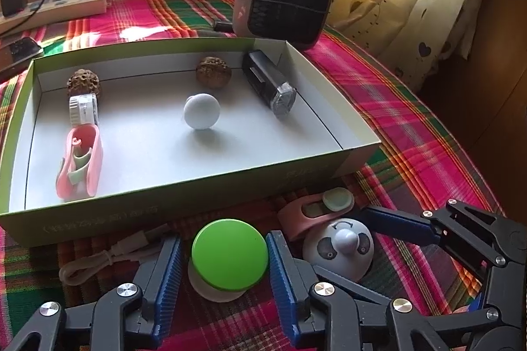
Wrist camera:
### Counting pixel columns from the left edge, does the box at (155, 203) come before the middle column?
yes

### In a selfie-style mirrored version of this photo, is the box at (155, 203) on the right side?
yes

